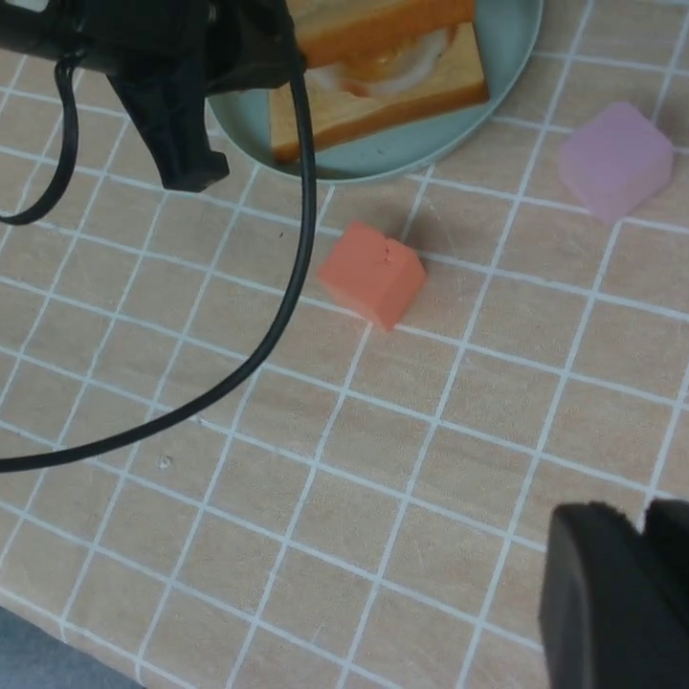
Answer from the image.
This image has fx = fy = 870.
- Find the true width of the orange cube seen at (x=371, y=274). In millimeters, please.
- 47mm
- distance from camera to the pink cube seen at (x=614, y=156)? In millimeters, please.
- 386mm
